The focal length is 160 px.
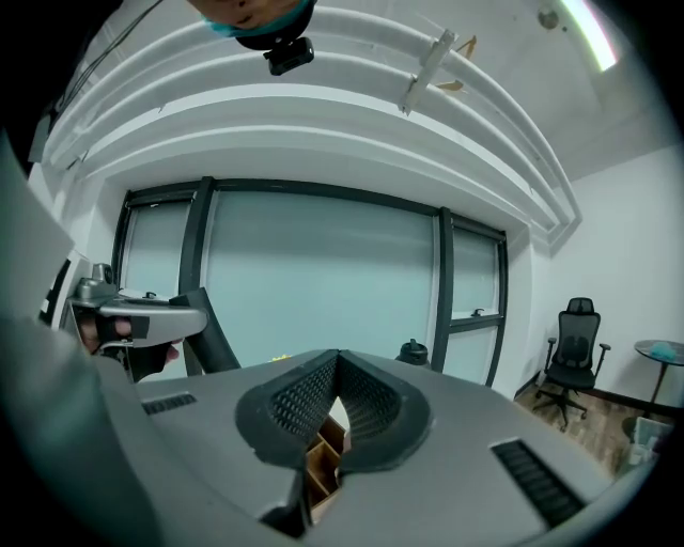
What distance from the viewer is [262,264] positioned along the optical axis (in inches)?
35.82

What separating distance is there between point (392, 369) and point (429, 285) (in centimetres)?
118.3

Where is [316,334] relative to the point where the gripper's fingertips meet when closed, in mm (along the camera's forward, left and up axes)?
(829, 128, -339)

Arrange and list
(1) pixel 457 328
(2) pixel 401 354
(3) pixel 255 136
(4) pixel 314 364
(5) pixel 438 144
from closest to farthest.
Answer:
(4) pixel 314 364 → (2) pixel 401 354 → (3) pixel 255 136 → (5) pixel 438 144 → (1) pixel 457 328

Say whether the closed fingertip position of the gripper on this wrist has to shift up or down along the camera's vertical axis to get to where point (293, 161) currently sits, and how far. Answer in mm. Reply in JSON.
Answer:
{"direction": "up", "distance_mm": 615}

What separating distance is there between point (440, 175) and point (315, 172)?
2.341 ft

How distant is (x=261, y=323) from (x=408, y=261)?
1035 millimetres

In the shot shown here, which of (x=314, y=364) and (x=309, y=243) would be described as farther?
(x=309, y=243)

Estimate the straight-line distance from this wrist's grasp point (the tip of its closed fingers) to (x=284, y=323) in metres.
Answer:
0.902

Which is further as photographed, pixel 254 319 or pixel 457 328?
pixel 457 328

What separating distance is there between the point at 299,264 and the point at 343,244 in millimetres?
296

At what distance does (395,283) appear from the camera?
1.039m

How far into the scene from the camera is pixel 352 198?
995mm

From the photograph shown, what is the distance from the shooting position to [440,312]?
3.304ft

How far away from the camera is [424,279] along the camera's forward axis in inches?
42.52

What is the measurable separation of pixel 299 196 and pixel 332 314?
2.548 feet

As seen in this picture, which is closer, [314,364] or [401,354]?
[314,364]

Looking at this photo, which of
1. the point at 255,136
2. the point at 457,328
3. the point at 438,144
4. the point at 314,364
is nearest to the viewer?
the point at 314,364

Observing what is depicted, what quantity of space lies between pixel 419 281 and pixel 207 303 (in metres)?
1.167

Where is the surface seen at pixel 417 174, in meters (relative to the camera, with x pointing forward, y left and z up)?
(0.744, -0.419, 0.514)

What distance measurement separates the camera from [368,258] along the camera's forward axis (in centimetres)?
101.7

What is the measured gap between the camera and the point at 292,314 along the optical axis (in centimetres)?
92.0

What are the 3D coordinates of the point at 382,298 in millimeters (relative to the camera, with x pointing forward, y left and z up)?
(1017, -277, -183)

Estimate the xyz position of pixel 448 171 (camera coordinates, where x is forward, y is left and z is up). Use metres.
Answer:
(0.774, -0.656, 0.595)

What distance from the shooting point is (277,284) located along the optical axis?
917 mm

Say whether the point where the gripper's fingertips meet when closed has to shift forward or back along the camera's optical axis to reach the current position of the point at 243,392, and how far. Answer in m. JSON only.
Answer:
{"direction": "back", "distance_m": 0.054}

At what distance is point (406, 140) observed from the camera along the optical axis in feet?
2.446
